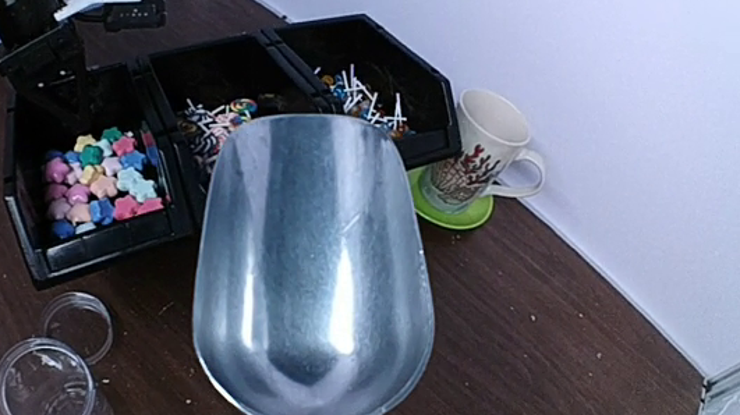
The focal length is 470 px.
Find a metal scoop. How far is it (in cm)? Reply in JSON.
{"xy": [312, 301], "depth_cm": 12.4}
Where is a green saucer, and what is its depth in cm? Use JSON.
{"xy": [467, 220], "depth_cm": 56.0}
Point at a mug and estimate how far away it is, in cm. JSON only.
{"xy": [484, 155], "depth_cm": 48.2}
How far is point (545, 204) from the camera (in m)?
0.630
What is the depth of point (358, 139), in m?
0.147
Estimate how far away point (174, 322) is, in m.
0.404
